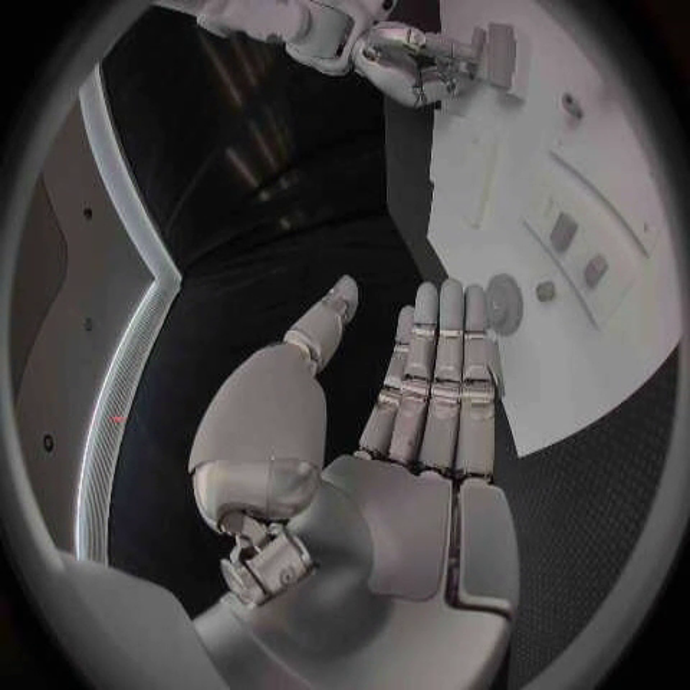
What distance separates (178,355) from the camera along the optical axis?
139.8 cm

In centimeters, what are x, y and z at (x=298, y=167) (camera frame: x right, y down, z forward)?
(-31.9, -92.7, 104.8)

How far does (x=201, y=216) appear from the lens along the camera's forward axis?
1313 millimetres

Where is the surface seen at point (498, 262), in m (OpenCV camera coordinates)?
(0.181, -0.082, 0.190)

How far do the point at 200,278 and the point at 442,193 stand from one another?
252.2cm

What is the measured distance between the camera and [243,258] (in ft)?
5.691

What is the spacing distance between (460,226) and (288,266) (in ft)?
4.640

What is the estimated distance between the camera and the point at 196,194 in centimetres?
111.7

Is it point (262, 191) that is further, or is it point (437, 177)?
point (262, 191)

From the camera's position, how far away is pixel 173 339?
153.8 cm

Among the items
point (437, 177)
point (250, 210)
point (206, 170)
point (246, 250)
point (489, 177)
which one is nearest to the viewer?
point (489, 177)

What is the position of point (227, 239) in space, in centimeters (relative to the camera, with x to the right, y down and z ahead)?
(-116.0, -83.7, 159.6)

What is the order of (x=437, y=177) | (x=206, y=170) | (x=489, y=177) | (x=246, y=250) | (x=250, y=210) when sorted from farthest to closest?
(x=246, y=250) > (x=250, y=210) > (x=206, y=170) > (x=437, y=177) > (x=489, y=177)

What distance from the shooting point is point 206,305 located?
5.194 ft

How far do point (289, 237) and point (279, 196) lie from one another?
391 mm

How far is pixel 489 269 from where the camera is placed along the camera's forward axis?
207 millimetres

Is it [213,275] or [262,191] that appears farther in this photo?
[213,275]

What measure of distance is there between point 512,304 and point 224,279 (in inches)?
82.48

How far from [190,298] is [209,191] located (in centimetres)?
106.2

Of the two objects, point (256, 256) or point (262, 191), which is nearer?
point (262, 191)

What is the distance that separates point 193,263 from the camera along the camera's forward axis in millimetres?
1838

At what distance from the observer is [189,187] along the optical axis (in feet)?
3.432
